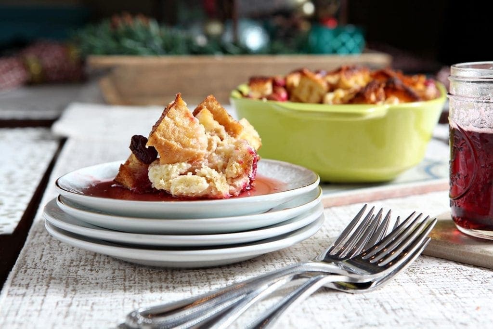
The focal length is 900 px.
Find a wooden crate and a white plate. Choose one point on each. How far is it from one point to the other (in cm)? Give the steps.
Wooden crate: pixel (201, 74), depth ≈ 131.9 cm
White plate: pixel (186, 253), depth ≈ 53.9 cm
Offset in the image plane ≈ 18.8 cm
Depth offset = 131.9 − 53.9 = 78.0 cm
Total distance = √(offset in the image plane² + depth offset²) = √(18.8² + 78.0²) = 80.2 cm
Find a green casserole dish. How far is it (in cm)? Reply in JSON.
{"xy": [344, 136], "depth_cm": 74.4}
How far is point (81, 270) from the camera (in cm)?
57.0
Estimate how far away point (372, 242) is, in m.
0.58
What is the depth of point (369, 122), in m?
0.74
